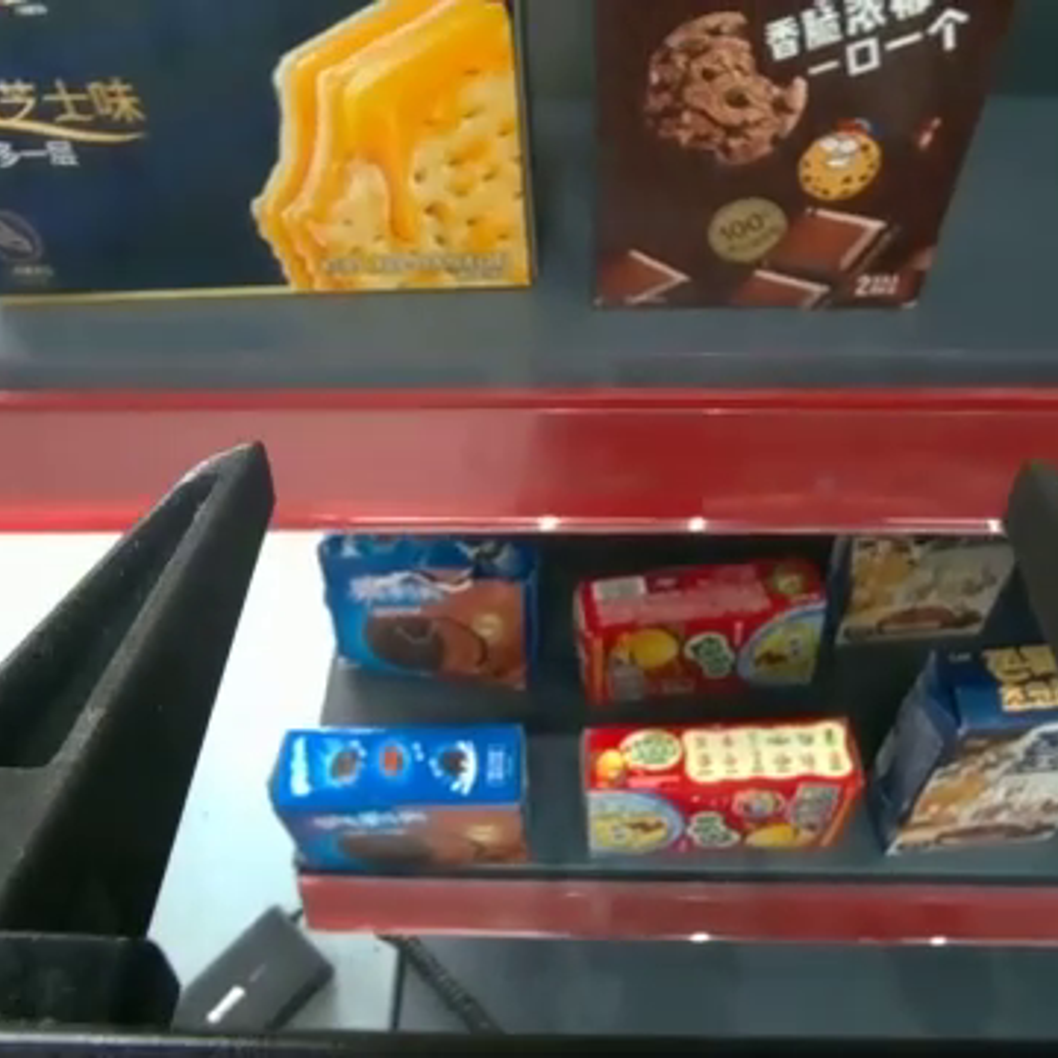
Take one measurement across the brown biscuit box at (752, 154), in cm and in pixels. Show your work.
Physical size ≈ 8.2 cm
Edges: (601, 154), (965, 154)
Apparent size = 965 - 601 = 364 px
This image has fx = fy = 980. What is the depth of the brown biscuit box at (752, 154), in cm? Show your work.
Depth = focal length * physical size / apparent size = 980 * 8.2 / 364 = 22.1 cm
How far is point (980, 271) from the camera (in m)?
0.27
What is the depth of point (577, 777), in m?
0.59
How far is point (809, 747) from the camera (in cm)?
52.9
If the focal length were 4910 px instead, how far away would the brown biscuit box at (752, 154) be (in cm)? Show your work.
Depth = focal length * physical size / apparent size = 4910 * 8.2 / 364 = 110.6 cm
